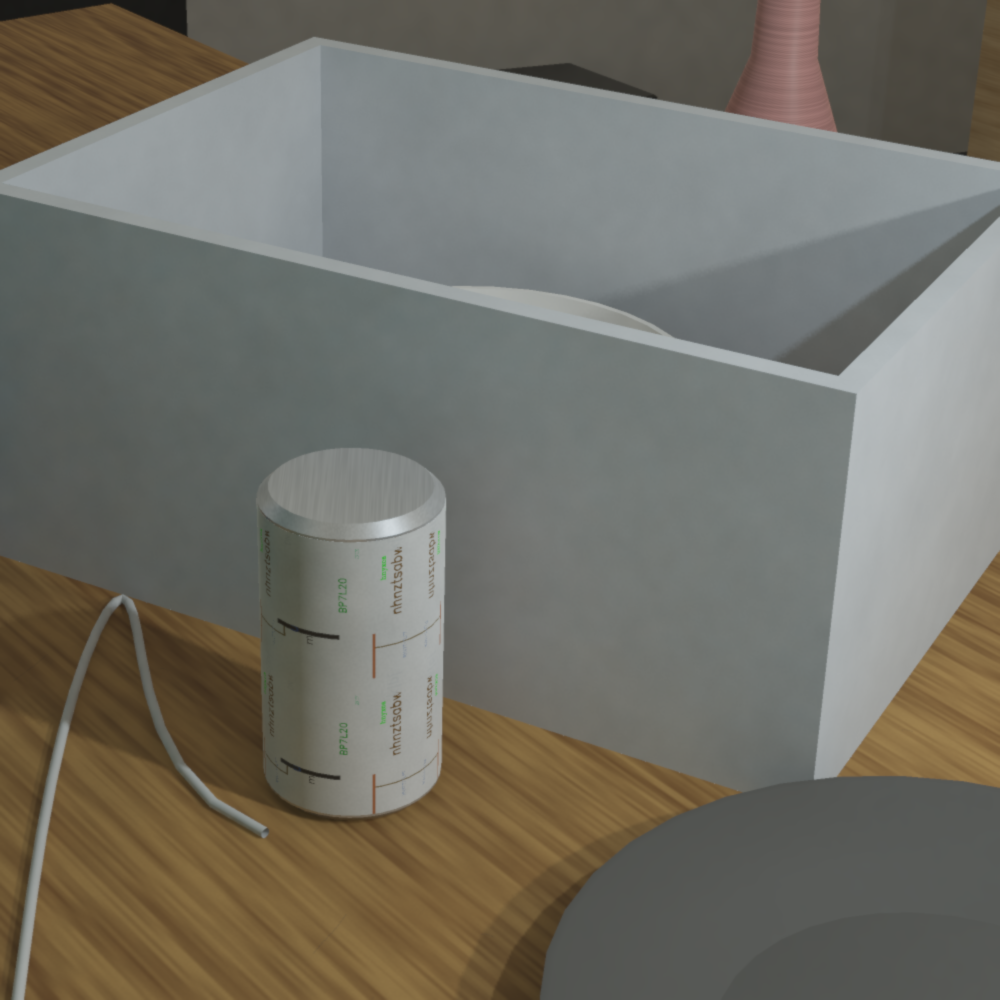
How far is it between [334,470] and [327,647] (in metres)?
0.064

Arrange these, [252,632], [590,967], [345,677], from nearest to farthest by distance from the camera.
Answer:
[590,967], [345,677], [252,632]

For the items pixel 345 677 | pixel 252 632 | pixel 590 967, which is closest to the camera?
pixel 590 967

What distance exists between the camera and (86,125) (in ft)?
4.918

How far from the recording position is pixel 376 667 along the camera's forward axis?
76.8 centimetres

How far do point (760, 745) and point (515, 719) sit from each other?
104 mm

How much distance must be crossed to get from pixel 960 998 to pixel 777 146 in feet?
1.375

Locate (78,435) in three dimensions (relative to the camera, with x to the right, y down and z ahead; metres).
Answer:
(-0.175, -0.027, 0.915)

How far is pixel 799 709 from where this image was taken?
79.6 centimetres

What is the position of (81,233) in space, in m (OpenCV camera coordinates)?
(-0.165, -0.105, 0.870)

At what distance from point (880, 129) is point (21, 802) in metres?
3.756

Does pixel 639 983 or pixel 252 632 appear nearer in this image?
pixel 639 983

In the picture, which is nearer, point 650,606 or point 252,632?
point 650,606

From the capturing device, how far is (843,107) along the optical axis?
429.1 cm

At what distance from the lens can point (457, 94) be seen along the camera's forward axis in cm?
105.6

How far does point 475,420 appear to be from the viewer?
814 mm

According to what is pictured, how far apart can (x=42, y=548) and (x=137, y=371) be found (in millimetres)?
112

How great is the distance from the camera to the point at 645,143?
1018mm

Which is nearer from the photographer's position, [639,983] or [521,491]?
[639,983]

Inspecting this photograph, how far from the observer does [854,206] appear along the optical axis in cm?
98.0

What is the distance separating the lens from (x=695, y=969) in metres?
0.721

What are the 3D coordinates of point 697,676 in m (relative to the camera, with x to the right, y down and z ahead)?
(0.073, 0.065, 0.812)

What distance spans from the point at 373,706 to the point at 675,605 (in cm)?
11.7
